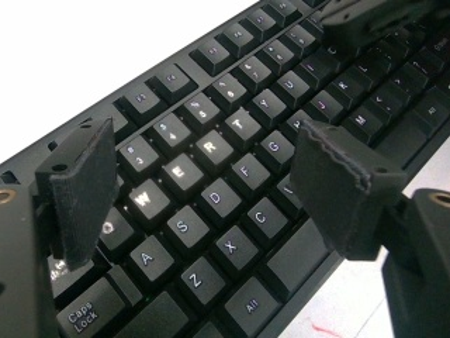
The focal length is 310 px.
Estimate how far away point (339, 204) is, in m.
0.08
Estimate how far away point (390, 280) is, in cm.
6.9
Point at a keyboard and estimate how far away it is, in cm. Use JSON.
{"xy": [211, 264], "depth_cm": 12.1}
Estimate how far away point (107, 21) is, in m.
0.19
